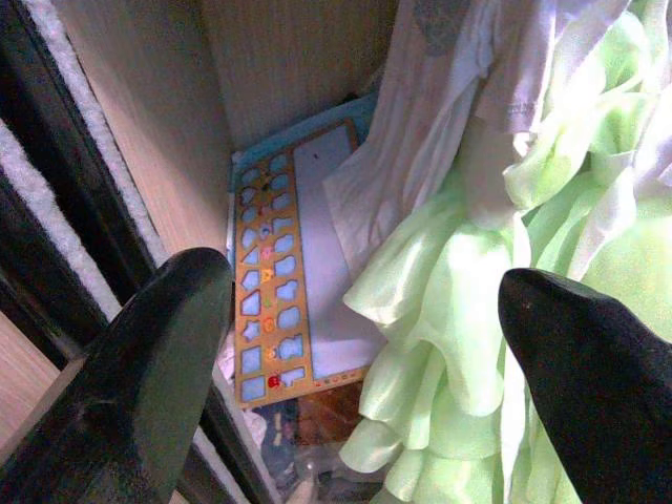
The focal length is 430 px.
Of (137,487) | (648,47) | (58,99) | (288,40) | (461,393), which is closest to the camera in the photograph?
(137,487)

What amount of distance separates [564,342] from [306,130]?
23.12 inches

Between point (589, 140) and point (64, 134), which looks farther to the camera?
point (589, 140)

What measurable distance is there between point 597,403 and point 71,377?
0.260ft

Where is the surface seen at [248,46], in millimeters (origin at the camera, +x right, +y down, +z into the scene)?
(-124, -281, 580)

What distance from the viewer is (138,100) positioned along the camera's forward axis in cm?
36.1

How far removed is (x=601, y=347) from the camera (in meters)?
0.07

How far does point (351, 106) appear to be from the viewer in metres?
0.60

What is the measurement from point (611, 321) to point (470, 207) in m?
0.25

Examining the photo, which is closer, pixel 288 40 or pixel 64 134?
pixel 64 134

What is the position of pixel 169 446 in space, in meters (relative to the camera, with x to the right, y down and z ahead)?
(-0.028, 0.033, 0.071)

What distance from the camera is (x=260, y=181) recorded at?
61.5cm

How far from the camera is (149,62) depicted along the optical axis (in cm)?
38.6

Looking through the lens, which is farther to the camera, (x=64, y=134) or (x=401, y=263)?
(x=401, y=263)

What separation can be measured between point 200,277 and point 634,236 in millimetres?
277

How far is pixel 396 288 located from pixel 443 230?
2.32 inches

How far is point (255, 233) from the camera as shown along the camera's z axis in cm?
57.2

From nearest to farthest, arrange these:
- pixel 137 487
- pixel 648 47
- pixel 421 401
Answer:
pixel 137 487, pixel 648 47, pixel 421 401

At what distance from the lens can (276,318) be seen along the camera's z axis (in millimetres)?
498

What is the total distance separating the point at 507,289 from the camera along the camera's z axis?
99 mm

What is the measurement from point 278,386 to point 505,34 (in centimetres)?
37.9

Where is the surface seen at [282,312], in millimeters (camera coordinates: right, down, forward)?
(-66, 70, 498)

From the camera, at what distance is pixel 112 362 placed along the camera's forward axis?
6.1cm
